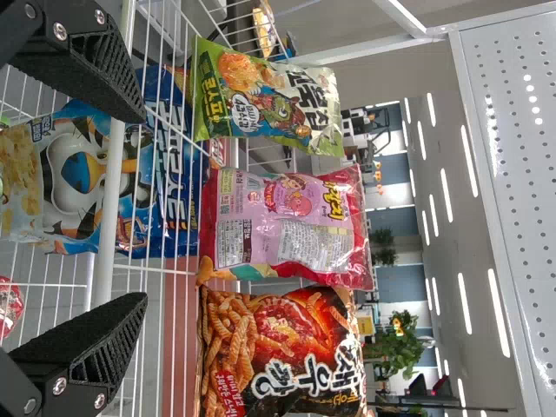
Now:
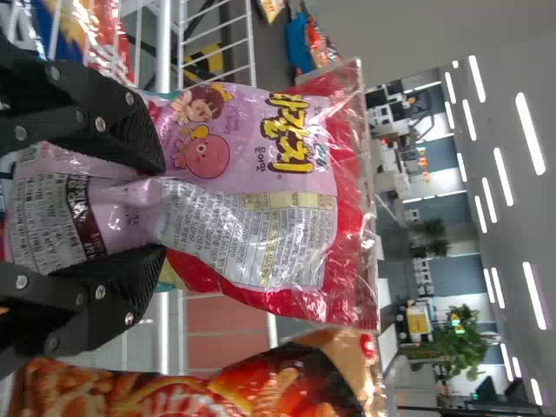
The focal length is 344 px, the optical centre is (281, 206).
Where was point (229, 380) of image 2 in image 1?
[294, 295]
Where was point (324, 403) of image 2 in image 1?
[332, 306]
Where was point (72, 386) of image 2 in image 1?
[227, 295]
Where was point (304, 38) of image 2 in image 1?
hidden
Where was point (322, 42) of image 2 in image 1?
hidden
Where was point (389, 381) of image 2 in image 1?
hidden
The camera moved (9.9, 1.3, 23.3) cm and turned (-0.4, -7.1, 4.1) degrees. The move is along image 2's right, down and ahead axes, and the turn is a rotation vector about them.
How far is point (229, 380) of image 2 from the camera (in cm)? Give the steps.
Match in image 1: (294, 295)
Lens distortion: small
With the camera's turn undone = (294, 295) rotated by (0.4, 7.1, -4.1) degrees = (343, 291)
Disparity in x = 343 - 229 = 114 px
Pixels from centre = 343 - 281 = 62 px
Depth = (focal length * move right - pixels from centre * move ahead) / disparity = (344 * 9.9 - 62 * 23.3) / 114 = (3405.6 - 1444.6) / 114 = 1961 / 114 = 17.2 cm
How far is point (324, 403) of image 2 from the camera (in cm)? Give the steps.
Match in image 1: (332, 306)
Lens distortion: small
With the camera's turn undone = (332, 306) rotated by (0.4, 7.1, -4.1) degrees = (384, 301)
Disparity in y = 301 - 403 = -102 px
Pixels from centre = 301 - 206 = 95 px
Depth = (focal length * move down - pixels from centre * move ahead) / disparity = (344 * 1.3 - 95 * 23.3) / (-102) = (447.2 - 2213.5) / (-102) = -1766.3 / (-102) = 17.3 cm
